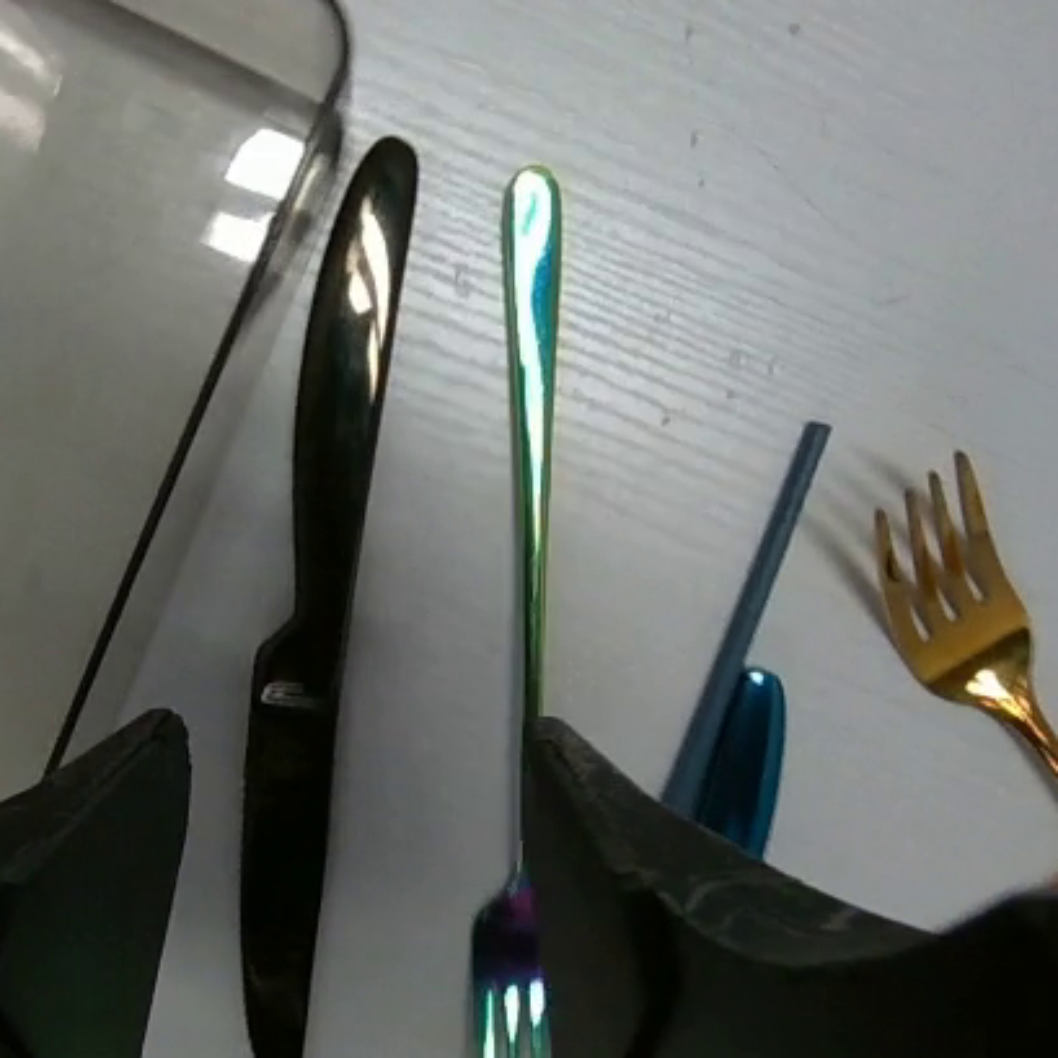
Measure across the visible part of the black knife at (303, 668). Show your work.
Physical size ≈ 19.8 cm
Endpoints: (253, 1051), (373, 146)
Size in pixels = √((373 - 253)² + (1051 - 146)²) = 913 px
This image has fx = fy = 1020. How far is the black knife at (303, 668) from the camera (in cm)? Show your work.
Distance = focal length · physical size / size in pixels = 1020 · 19.8 / 913 = 22.1 cm
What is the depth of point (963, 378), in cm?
20.7
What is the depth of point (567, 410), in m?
0.21
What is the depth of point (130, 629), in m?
0.21
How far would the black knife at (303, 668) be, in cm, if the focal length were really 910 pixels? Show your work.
Distance = focal length · physical size / size in pixels = 910 · 19.8 / 913 = 19.7 cm
